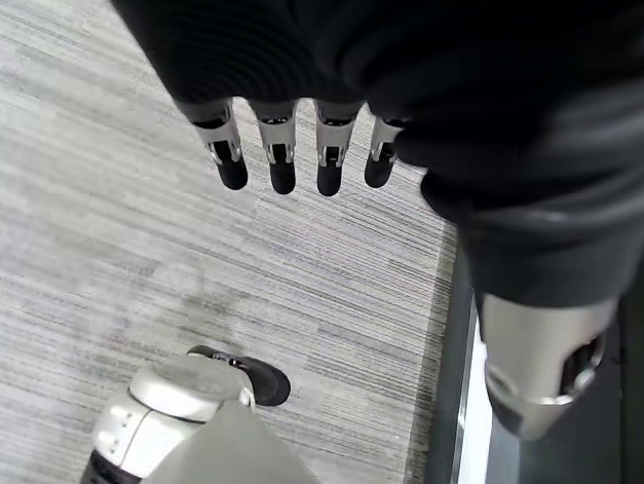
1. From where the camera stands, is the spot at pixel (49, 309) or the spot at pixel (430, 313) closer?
The spot at pixel (49, 309)
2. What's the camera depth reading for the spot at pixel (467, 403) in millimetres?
503 millimeters
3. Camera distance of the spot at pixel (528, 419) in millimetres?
63 millimeters
